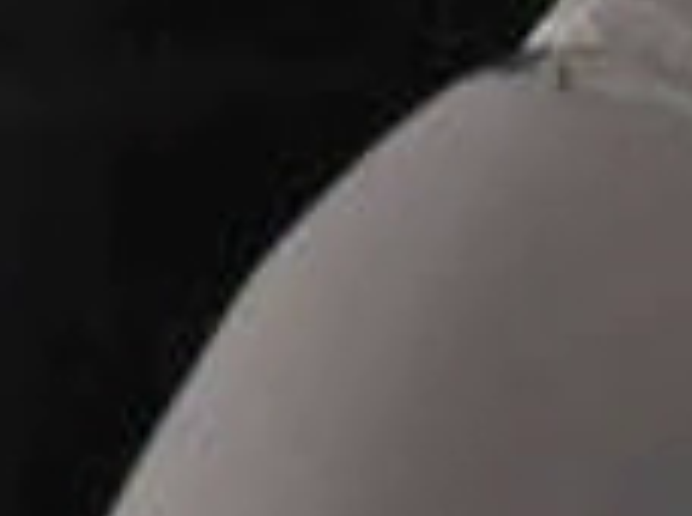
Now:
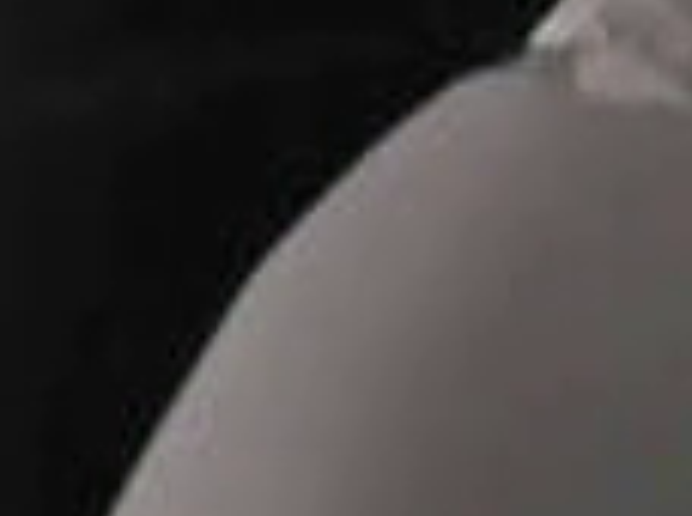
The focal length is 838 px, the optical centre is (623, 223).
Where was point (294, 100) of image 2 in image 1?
[297, 108]
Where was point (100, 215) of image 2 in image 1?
[99, 208]
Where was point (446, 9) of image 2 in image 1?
[444, 10]
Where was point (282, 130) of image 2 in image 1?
[284, 137]
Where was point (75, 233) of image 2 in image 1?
[74, 224]
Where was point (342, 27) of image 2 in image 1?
[348, 39]
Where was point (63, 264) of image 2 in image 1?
[61, 253]
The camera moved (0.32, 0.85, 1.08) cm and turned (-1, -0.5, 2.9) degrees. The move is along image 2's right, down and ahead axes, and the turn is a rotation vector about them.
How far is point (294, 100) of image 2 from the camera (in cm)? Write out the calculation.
Same point in image 1: (297, 108)
Lens distortion: too large to triangulate
Estimated depth ≈ 82.9 cm
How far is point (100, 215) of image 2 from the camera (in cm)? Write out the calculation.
Same point in image 1: (99, 208)
Lens distortion: too large to triangulate
Estimated depth ≈ 83.1 cm
